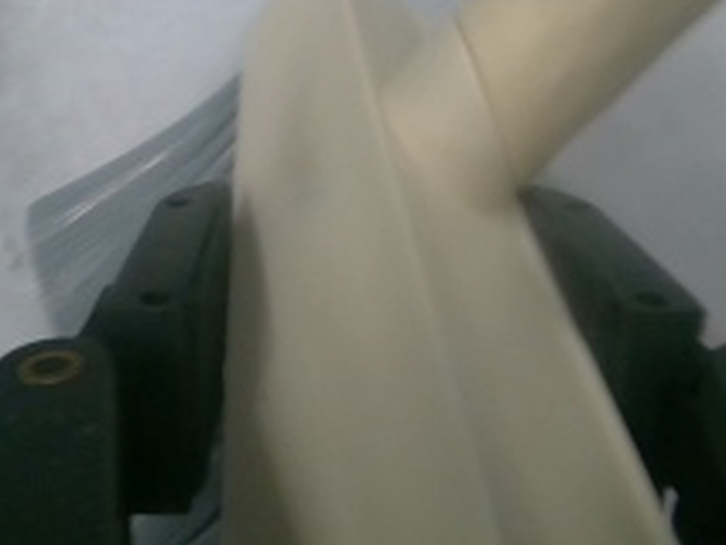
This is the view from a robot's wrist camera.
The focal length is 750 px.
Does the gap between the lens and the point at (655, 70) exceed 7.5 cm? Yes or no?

Yes

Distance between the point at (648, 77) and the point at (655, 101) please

I get 0.6 cm.

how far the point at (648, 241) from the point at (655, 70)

They're about 3.8 cm apart.

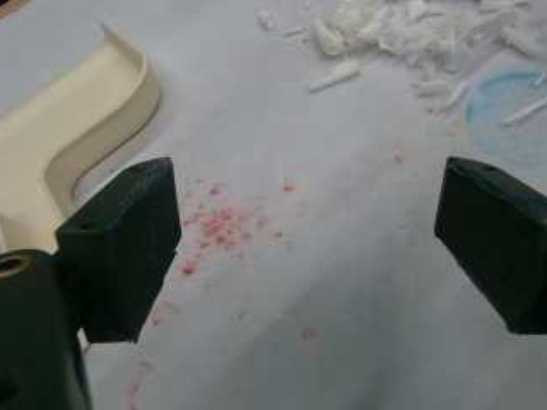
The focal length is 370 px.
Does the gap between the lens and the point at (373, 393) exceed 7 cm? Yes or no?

Yes

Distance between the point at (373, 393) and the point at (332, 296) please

I get 3.2 cm.

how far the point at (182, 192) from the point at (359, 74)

They're about 10.1 cm apart.

